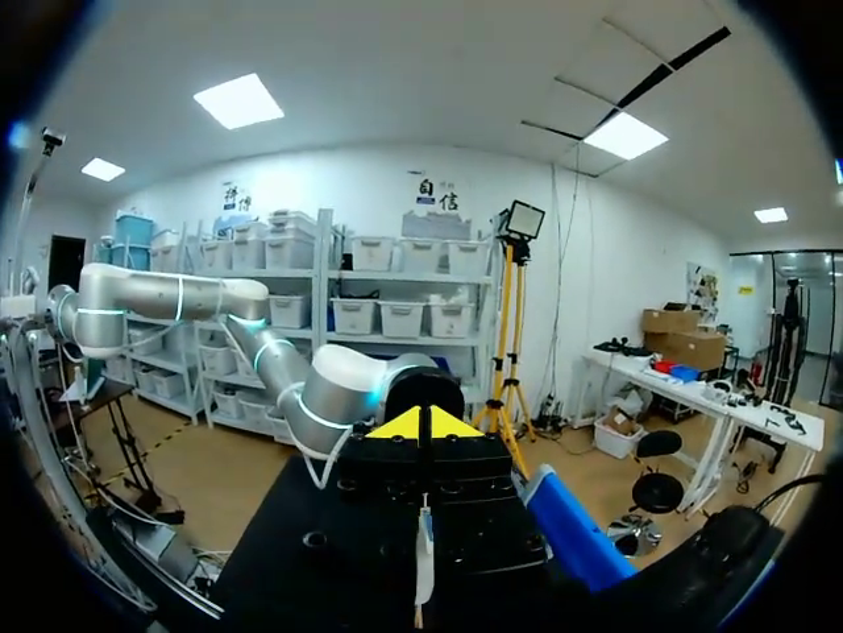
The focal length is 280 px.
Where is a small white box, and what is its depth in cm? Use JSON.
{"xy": [399, 315], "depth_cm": 173.2}
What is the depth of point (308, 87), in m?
1.337
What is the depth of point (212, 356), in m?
1.713
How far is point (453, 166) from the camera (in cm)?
231.8
